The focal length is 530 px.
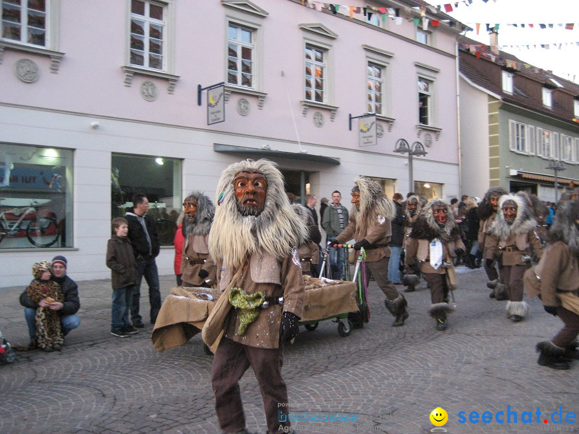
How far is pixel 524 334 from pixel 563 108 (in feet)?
92.5

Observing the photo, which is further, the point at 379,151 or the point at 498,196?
the point at 379,151

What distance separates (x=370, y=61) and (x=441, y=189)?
20.1ft

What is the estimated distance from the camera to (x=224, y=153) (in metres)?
13.9

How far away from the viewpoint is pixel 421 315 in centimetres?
819

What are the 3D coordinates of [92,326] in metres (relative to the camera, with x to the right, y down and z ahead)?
(-2.76, 1.54, 7.50)

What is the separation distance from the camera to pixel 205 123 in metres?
13.6

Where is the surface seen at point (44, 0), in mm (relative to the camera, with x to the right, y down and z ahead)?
(-5081, -4475, 11055)

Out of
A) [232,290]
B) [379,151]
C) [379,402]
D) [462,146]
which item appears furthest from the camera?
[462,146]

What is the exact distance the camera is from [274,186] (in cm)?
364

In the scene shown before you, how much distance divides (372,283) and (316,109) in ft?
20.9

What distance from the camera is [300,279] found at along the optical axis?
3436mm

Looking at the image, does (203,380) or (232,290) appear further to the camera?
(203,380)

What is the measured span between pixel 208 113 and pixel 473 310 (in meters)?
8.05

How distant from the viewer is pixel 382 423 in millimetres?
3914

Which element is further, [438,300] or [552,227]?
[438,300]

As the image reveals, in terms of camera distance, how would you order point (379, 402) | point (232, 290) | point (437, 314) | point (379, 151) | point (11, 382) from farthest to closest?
point (379, 151)
point (437, 314)
point (11, 382)
point (379, 402)
point (232, 290)

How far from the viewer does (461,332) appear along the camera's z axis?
7004 millimetres

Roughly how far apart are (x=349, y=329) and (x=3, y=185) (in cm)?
780

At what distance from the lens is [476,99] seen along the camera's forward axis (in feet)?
79.3

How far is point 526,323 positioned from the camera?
7.45m

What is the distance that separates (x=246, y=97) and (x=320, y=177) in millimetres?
3464

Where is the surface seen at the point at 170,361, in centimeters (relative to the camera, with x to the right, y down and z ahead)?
(-128, 156, 575)
